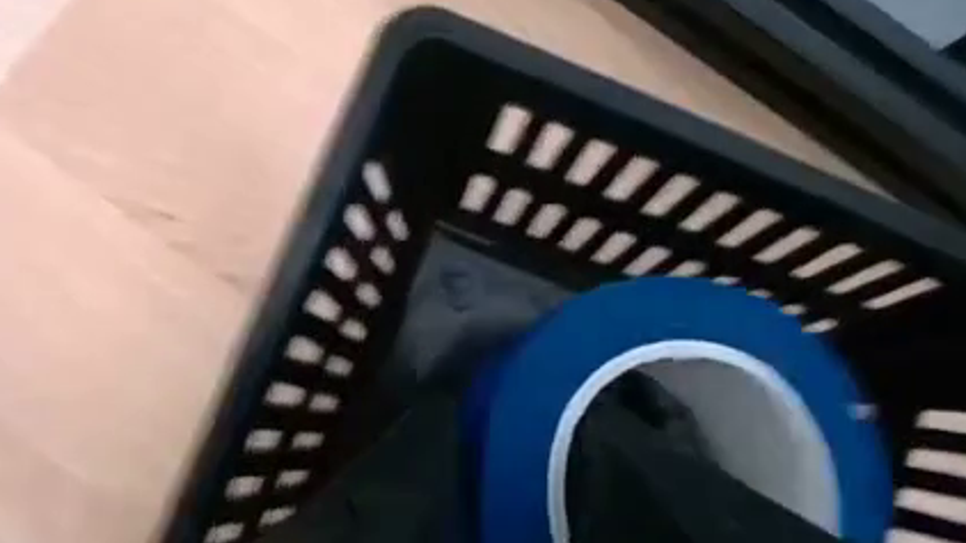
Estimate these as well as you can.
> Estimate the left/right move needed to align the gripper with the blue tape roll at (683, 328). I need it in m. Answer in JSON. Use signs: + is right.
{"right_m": 0.023}
